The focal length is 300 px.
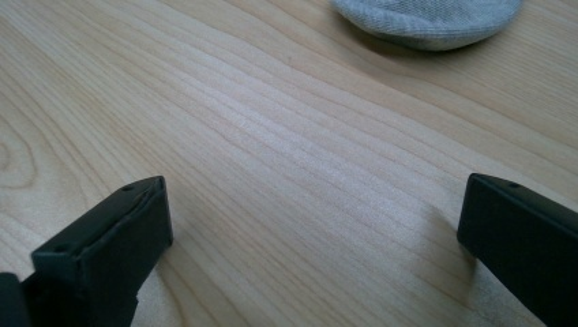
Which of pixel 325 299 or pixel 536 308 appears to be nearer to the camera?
pixel 536 308

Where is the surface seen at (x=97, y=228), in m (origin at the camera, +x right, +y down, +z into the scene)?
(-0.037, 0.013, 0.057)

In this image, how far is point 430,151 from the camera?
0.360ft

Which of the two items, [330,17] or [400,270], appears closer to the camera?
[400,270]

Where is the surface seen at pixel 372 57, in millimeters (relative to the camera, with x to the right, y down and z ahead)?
(38, -47, 132)

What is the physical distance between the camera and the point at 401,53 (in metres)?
0.13

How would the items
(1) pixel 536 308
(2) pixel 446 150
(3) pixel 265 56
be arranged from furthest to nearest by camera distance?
(3) pixel 265 56
(2) pixel 446 150
(1) pixel 536 308

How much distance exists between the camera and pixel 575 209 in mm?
100

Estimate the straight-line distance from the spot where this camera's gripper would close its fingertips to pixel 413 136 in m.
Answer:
0.04

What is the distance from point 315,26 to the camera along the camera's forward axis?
0.464ft

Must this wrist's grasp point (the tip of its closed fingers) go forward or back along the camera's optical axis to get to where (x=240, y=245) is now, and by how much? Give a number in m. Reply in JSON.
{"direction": "back", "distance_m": 0.018}

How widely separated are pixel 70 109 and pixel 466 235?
151mm

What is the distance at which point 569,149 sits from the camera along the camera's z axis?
11.0 cm

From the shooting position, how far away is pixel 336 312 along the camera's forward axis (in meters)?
0.09

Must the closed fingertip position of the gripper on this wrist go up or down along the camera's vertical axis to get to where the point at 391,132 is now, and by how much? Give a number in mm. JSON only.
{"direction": "up", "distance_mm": 18}

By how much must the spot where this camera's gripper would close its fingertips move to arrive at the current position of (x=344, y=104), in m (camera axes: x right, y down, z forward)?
(0.014, -0.030, 0.007)

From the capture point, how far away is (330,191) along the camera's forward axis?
0.337 ft

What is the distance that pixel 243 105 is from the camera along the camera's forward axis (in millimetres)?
120

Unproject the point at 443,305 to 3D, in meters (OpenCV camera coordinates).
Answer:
(0.046, 0.042, 0.086)

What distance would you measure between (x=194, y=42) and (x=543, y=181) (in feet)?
0.50

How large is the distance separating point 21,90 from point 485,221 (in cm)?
17.5

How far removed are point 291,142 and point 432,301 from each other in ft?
0.23

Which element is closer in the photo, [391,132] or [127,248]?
[127,248]

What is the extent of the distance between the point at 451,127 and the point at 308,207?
6.5cm

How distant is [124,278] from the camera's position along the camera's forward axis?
0.204ft

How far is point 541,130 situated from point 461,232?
0.196ft

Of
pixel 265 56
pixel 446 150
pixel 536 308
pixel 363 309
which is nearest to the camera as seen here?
pixel 536 308
